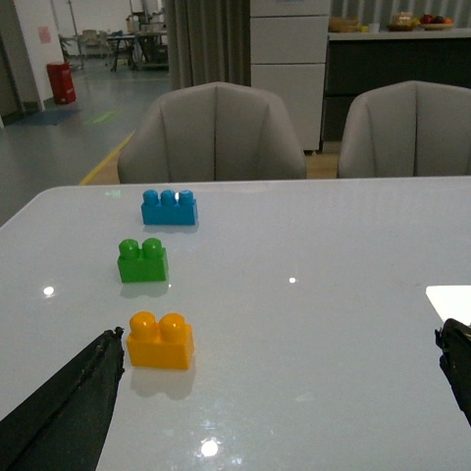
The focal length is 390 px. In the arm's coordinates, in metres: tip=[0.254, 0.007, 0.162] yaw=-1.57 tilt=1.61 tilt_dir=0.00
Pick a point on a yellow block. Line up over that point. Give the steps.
Yellow block: pixel (159, 340)
Spot straight below the gripper: below the picture
Error right in the picture ≈ -0.080 m
Error up in the picture ≈ 0.225 m
Picture right, in the arm's axes = (cos(yaw), sin(yaw)) = (cos(-1.57), sin(-1.57)) = (0.001, -1.000)
Picture up, in the arm's axes = (-sin(yaw), cos(yaw)) = (1.000, 0.001)
Move = error right × picture right + error up × picture up = -0.080 × (0.001, -1.000) + 0.225 × (1.000, 0.001) = (0.225, 0.080) m
New position = tip + move = (0.254, 0.007) + (0.225, 0.080) = (0.479, 0.087) m
Length of the move = √(0.225² + 0.080²) = 0.239 m
Already lined up (within 0.02 m)? 0.239 ≥ 0.02, so no
